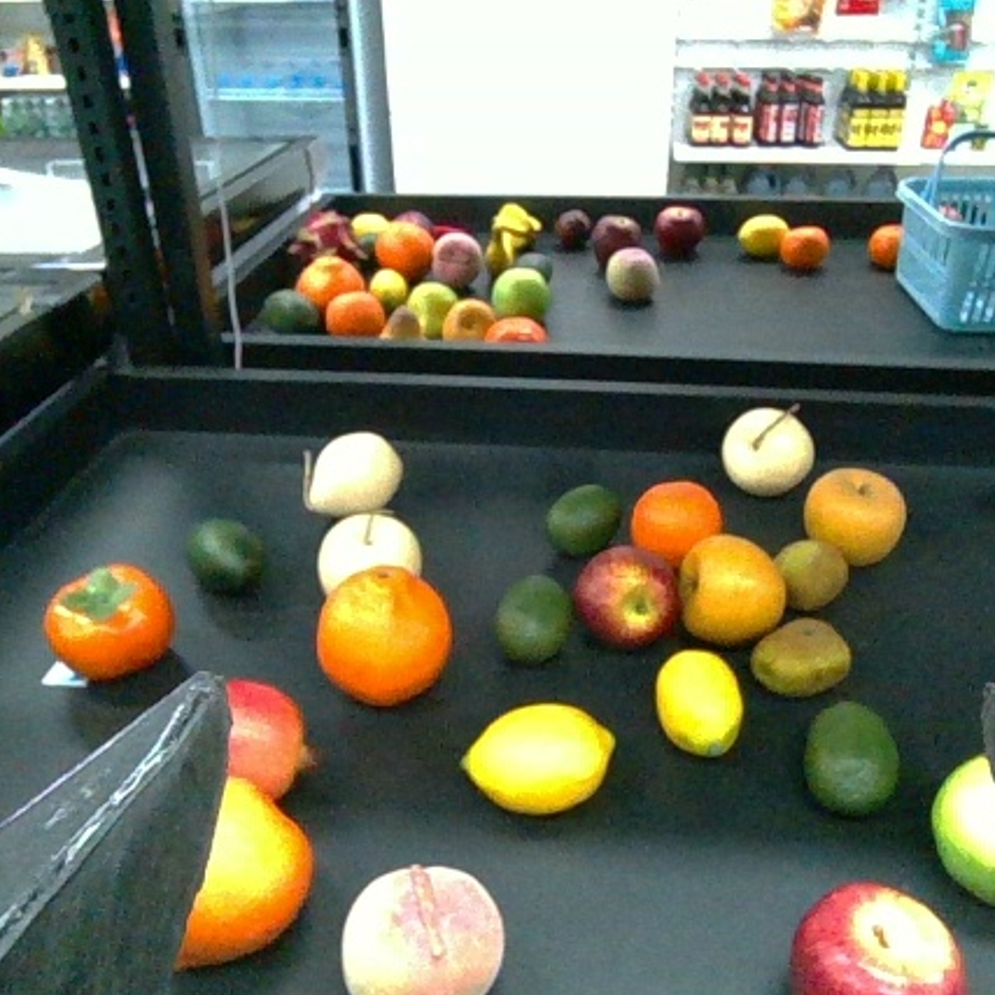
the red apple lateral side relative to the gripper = right
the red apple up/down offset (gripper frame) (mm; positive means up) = -362
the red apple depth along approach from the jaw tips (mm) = 204
